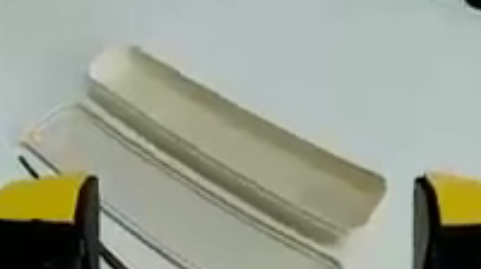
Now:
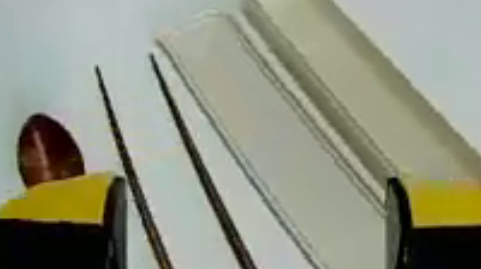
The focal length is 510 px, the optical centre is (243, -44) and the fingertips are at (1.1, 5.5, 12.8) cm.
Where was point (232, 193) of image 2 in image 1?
[130, 255]
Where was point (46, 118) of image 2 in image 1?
out of view
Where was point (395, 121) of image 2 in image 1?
[261, 156]
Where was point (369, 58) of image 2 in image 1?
[219, 110]
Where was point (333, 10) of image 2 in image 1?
[172, 76]
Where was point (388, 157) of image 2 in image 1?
[271, 191]
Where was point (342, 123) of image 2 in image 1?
[215, 172]
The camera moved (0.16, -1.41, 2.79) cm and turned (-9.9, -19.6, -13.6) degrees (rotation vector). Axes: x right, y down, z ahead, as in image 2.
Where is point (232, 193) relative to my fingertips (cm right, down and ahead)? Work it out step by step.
In image 1: (130, 255)
Lens distortion: too large to triangulate
Depth by eye ≈ 27.3 cm
Right of the camera ≈ -0.7 cm
Down from the camera ≈ 13.8 cm
Offset = (right, down, depth) - fingertips = (-0.7, 13.8, 27.3) - (1.1, 5.5, 12.8) = (-1.8, 8.3, 14.5) cm
Between the fingers? no
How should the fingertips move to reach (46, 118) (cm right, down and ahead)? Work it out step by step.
In image 1: out of view, so can't triangulate
Depth by eye ≈ 28.6 cm
Right of the camera ≈ -12.1 cm
Down from the camera ≈ 10.0 cm
Offset = (right, down, depth) - fingertips = (-12.1, 10.0, 28.6) - (1.1, 5.5, 12.8) = (-13.2, 4.5, 15.8) cm
Between the fingers? no
